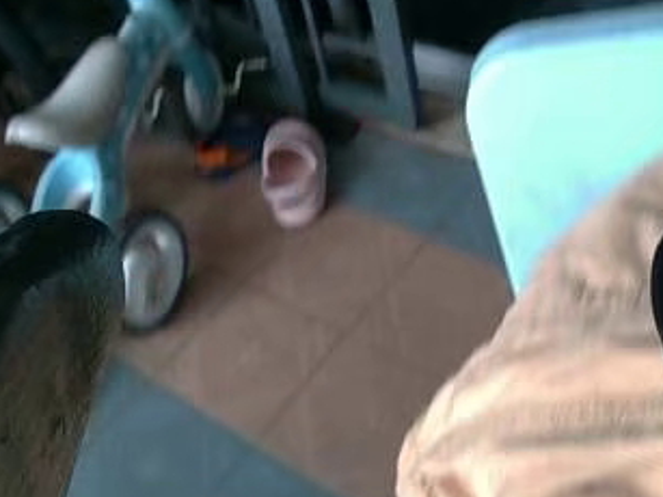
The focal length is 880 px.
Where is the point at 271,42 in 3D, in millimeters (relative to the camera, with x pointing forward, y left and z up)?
(1212, 86, 290)

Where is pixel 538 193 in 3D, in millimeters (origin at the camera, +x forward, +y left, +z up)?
(437, -104, 28)

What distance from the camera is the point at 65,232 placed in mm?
89

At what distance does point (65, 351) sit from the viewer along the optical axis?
85 mm

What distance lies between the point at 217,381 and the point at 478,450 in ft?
2.401

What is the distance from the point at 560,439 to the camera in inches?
11.87

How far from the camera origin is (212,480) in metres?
0.963

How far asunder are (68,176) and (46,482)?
1.068 metres

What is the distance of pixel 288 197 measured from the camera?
1.121 m

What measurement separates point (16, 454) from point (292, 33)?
45.94 inches

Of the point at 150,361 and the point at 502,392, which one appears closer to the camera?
the point at 502,392

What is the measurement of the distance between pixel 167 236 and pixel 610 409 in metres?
0.831

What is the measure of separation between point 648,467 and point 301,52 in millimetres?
1016

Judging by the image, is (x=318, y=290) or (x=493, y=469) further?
(x=318, y=290)

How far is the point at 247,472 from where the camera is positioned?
3.151ft

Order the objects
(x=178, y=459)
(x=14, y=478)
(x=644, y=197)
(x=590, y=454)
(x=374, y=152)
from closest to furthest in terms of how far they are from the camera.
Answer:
(x=14, y=478)
(x=590, y=454)
(x=644, y=197)
(x=178, y=459)
(x=374, y=152)

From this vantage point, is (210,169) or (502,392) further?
(210,169)

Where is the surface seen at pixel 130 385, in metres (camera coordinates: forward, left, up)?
(1.052, 0.241, -0.163)

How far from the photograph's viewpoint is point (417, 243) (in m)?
1.097

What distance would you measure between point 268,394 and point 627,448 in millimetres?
753

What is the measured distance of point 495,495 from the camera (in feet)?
1.033

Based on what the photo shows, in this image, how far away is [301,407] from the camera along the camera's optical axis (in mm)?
993

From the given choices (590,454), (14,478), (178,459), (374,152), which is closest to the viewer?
(14,478)
